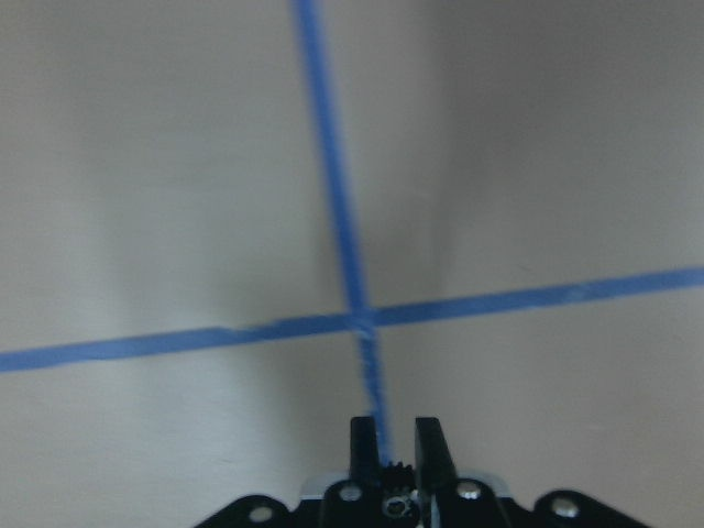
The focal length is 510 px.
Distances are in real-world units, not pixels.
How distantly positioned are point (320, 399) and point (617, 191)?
17.8cm

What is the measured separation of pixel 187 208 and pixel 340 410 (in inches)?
4.96

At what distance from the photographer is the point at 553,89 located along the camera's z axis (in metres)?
0.23

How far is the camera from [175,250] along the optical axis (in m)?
0.24

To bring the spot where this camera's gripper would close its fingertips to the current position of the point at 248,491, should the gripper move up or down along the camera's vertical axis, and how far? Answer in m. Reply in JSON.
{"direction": "down", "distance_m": 0.062}

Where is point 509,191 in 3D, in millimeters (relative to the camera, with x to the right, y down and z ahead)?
(73, -34, 242)

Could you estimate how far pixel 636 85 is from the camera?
0.23 metres

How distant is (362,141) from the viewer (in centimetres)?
23.3

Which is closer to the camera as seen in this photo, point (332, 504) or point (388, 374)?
point (332, 504)

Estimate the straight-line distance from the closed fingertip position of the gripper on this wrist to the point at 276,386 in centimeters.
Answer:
11.0

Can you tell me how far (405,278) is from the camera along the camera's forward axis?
0.815ft

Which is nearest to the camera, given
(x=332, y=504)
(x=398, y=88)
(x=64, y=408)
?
(x=332, y=504)

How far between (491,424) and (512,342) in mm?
46

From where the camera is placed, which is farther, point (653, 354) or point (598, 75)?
point (653, 354)

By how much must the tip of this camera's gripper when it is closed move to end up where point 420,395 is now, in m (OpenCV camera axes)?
(0.021, 0.010, 0.102)

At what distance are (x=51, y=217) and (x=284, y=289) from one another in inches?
4.37

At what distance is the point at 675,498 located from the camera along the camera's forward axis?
286 mm

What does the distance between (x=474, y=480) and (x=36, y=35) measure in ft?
0.79

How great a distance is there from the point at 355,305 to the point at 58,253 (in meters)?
0.14

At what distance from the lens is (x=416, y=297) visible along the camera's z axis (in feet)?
0.82

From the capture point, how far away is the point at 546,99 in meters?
0.23

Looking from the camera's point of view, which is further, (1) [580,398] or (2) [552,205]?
(1) [580,398]

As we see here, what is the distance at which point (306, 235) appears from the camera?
0.24 metres

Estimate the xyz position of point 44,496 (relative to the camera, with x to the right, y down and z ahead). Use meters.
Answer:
(-0.163, 0.122, 0.263)

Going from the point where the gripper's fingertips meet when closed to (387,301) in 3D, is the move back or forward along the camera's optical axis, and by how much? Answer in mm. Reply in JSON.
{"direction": "forward", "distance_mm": 90}

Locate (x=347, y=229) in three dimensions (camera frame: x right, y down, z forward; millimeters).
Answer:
(-5, -16, 241)

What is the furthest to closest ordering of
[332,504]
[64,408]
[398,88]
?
[64,408] > [398,88] > [332,504]
